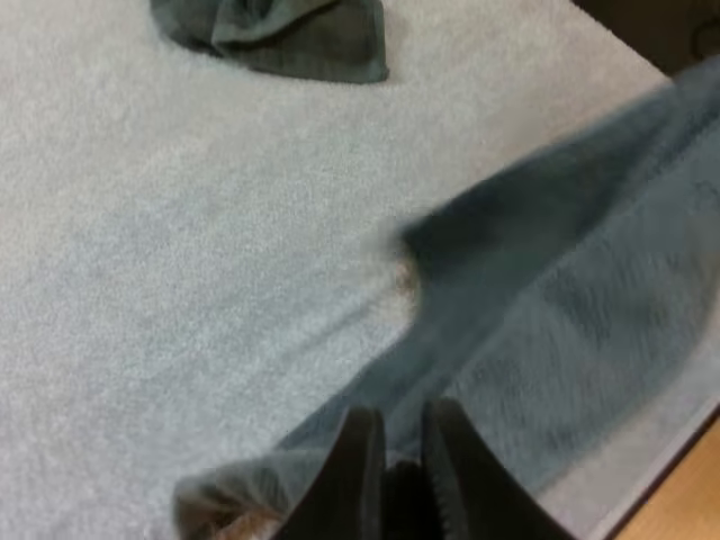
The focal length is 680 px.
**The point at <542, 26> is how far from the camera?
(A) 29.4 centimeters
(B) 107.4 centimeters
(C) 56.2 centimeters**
(C)

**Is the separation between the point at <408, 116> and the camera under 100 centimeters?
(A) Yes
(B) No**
(A)

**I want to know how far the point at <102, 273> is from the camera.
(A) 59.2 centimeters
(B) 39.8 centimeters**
(B)

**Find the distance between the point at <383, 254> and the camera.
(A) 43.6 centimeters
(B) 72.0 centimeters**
(A)

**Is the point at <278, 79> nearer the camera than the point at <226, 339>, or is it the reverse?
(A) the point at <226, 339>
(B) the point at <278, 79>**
(A)

